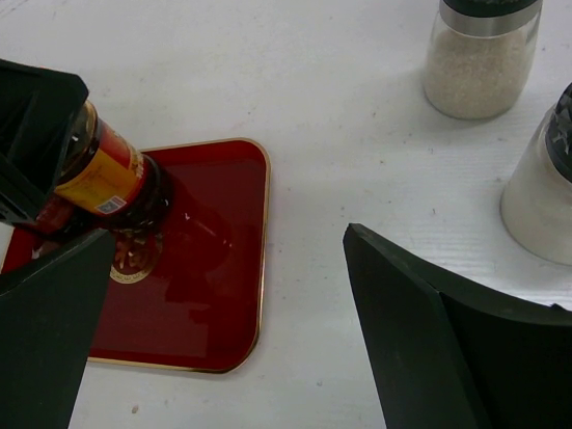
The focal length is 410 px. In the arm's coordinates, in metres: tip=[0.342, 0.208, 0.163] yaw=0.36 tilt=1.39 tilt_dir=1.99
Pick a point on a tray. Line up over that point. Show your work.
Tray: pixel (183, 304)
Going straight down, the gripper lands at: (313, 311)
Error right in the picture: about -0.094 m
Error up in the picture: about 0.012 m
Picture right, in the arm's axes = (cos(yaw), sin(yaw)) = (cos(0.36), sin(0.36)) = (0.936, 0.352)
Picture up, in the arm's axes = (-sin(yaw), cos(yaw)) = (-0.352, 0.936)
Move = error right * picture right + error up * picture up = -0.094 * (0.936, 0.352) + 0.012 * (-0.352, 0.936) = (-0.092, -0.022) m
Target = tip + move = (0.342, 0.208) + (-0.092, -0.022) = (0.250, 0.186) m
Length of the move = sqrt((-0.092)^2 + (-0.022)^2) = 0.095 m
Already lined up (within 0.02 m)? 0.095 >= 0.02, so no
